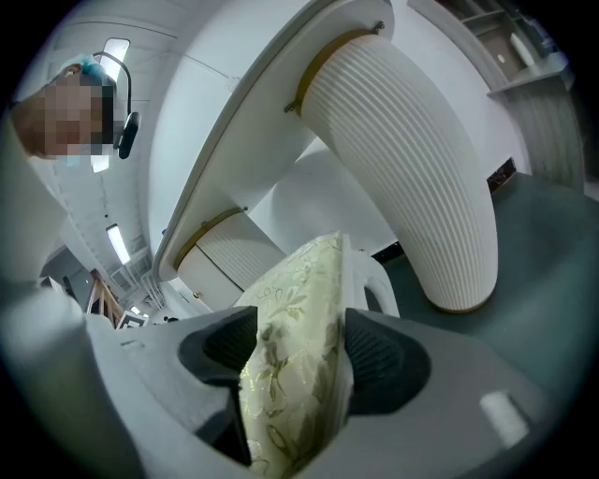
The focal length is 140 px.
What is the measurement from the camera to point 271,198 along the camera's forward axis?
0.72 metres

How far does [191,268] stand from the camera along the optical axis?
0.37 m

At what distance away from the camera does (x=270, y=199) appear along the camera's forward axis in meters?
0.73

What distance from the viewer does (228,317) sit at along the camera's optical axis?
6.6 cm

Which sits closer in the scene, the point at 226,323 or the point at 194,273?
the point at 226,323

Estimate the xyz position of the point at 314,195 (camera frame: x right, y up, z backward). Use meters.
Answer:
(0.076, 0.204, -0.655)

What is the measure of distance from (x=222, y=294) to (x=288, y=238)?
47.6 cm

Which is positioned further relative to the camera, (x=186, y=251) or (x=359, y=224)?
(x=359, y=224)

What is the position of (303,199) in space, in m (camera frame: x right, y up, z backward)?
(0.023, 0.188, -0.681)

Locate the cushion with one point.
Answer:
(294, 374)

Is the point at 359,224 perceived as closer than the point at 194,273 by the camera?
No

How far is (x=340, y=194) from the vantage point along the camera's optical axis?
2.030ft

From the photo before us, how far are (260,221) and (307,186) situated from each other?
33.8 cm

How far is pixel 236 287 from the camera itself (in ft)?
1.32

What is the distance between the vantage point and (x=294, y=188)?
0.67 metres

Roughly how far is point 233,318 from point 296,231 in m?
0.70

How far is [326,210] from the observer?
0.67 metres

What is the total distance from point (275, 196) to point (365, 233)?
492 millimetres
